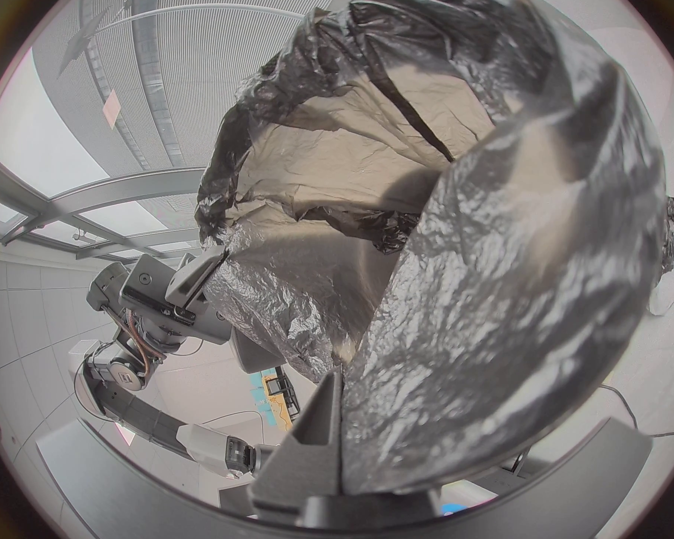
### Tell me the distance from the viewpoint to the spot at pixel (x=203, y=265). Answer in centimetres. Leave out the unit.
12.1

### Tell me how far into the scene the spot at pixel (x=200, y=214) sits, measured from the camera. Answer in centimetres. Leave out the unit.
12.6

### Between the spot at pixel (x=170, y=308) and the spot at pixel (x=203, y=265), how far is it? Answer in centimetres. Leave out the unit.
5.8

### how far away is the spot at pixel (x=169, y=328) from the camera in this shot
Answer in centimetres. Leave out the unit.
13.4

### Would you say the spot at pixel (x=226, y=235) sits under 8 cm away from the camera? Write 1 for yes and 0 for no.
0

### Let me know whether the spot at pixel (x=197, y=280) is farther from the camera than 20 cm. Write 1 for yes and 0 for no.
0

